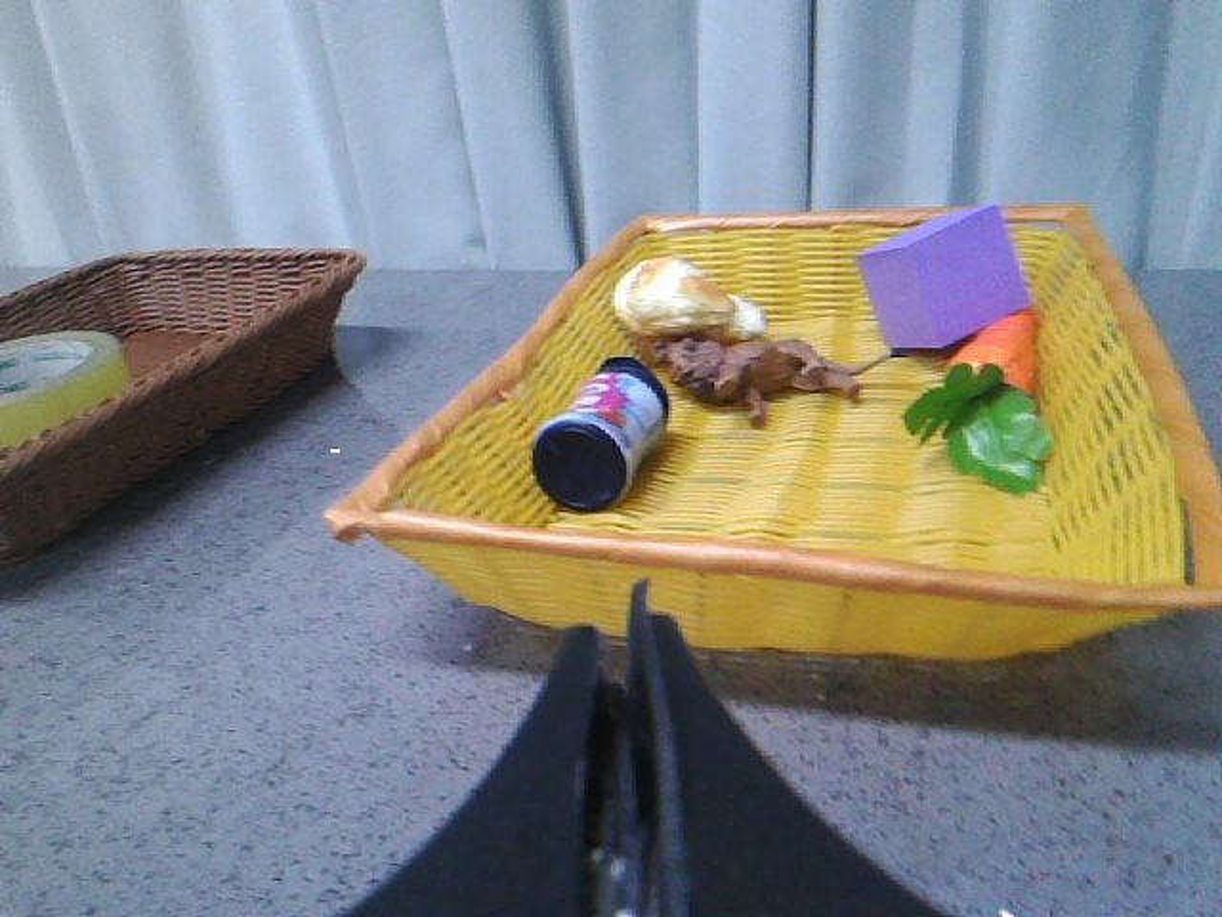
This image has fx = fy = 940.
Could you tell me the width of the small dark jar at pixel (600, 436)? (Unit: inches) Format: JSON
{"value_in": 1.7}
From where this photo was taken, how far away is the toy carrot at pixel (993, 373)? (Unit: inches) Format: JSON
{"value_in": 17.3}
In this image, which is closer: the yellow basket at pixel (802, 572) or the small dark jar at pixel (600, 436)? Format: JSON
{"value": "yellow basket"}
